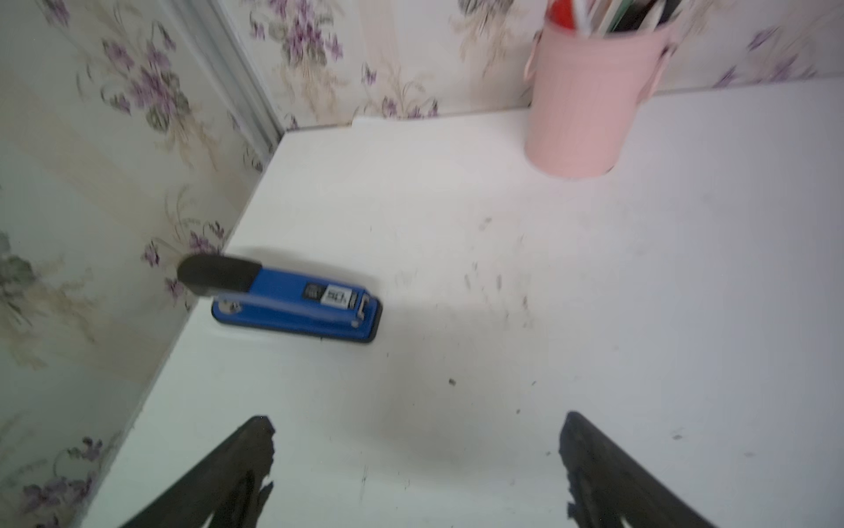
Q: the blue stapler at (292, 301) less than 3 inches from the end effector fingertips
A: No.
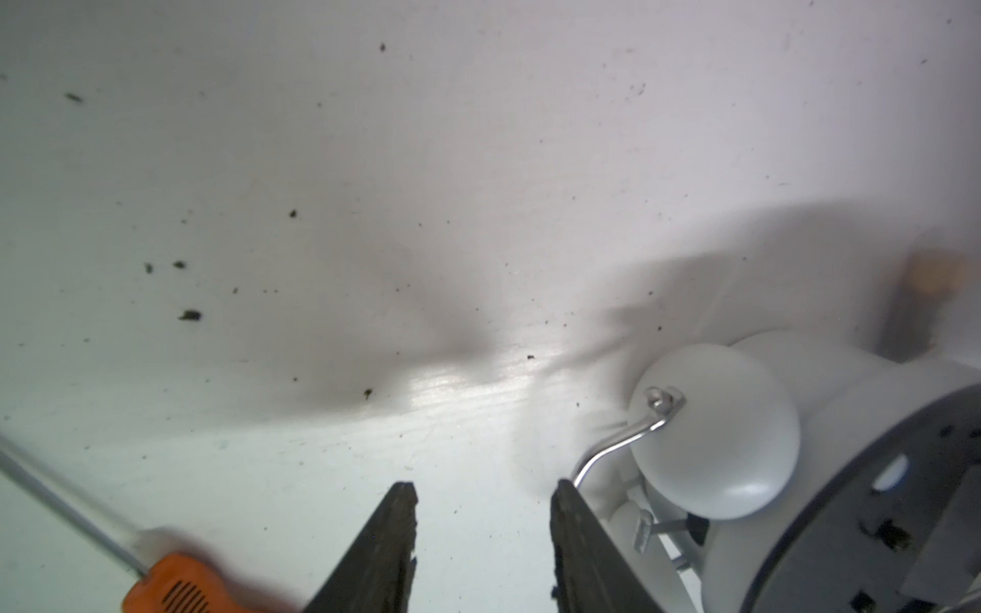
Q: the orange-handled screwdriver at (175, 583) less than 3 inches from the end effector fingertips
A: No.
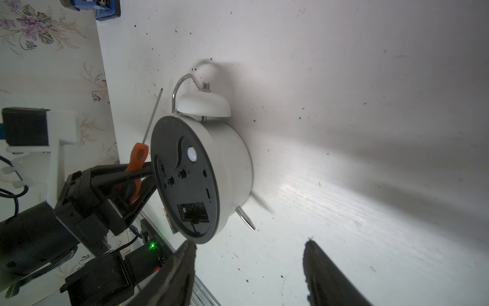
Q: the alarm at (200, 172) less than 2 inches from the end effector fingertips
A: No.
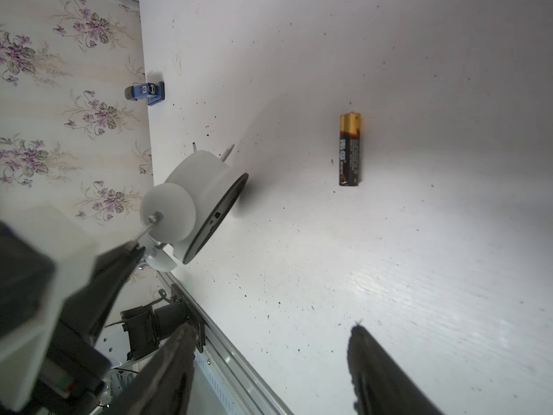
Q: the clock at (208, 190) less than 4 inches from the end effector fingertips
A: No.
